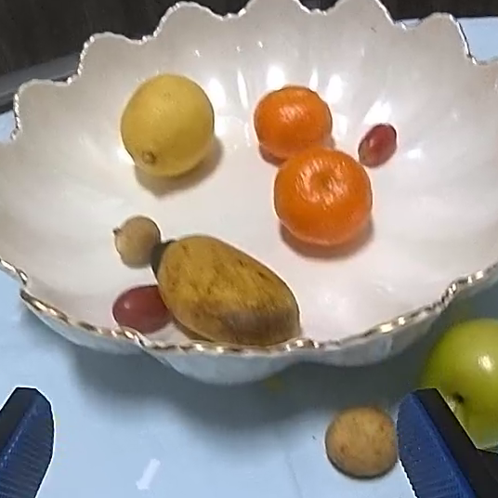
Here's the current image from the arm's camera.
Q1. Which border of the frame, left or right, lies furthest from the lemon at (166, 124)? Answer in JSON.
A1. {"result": "right"}

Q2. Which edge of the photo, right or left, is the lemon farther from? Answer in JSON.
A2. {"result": "right"}

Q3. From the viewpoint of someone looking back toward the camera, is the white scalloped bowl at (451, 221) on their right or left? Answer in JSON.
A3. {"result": "left"}

